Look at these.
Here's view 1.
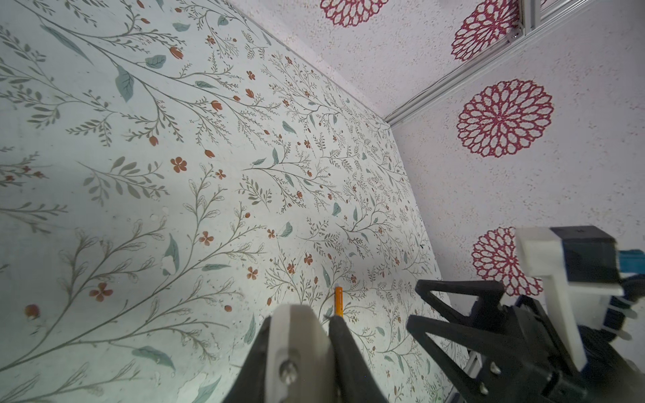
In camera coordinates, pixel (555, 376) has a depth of 15 centimetres.
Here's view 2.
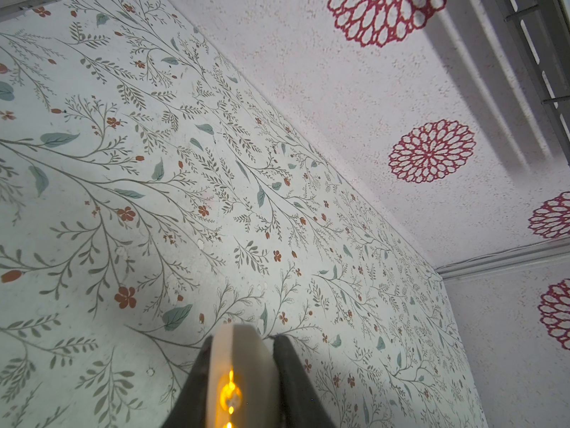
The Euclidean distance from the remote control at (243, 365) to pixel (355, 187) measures 66 centimetres.
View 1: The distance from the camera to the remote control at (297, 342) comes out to 7 centimetres.
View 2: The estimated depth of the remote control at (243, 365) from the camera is 7 centimetres.
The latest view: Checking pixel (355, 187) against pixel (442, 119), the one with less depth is pixel (442, 119).
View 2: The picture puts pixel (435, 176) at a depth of 70 centimetres.
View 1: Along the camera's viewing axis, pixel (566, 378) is 15 centimetres out.
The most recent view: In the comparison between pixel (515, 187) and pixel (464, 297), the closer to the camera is pixel (515, 187).
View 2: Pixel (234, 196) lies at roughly 34 centimetres from the camera.
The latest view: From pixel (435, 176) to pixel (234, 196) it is 59 centimetres.
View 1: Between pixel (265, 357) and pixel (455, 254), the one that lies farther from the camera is pixel (455, 254).
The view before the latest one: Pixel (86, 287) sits 16 centimetres from the camera.
